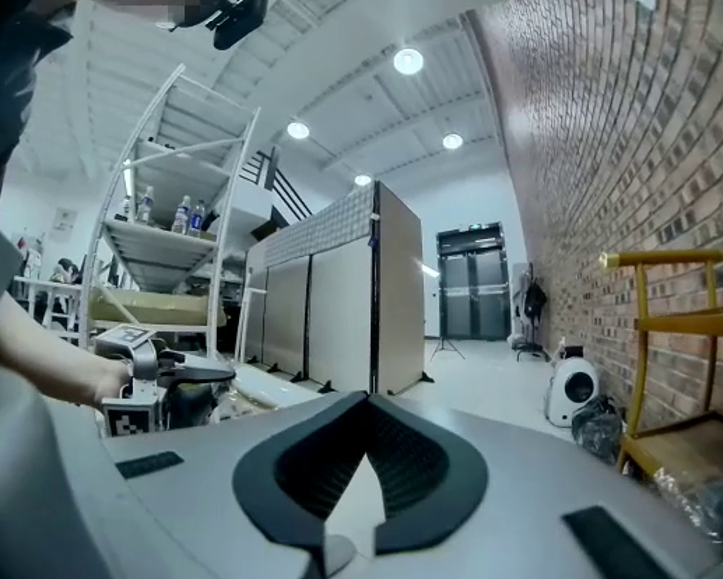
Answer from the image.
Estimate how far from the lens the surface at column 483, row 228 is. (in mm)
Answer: About 4924 millimetres from the camera.
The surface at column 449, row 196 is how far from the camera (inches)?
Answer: Somewhere near 218.1 inches.
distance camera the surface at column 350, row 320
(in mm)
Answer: Maybe 1627 millimetres.
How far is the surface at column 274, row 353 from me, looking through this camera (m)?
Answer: Roughly 2.332 metres.
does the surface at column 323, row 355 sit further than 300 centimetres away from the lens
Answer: nope
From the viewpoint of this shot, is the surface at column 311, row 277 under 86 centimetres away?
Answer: nope
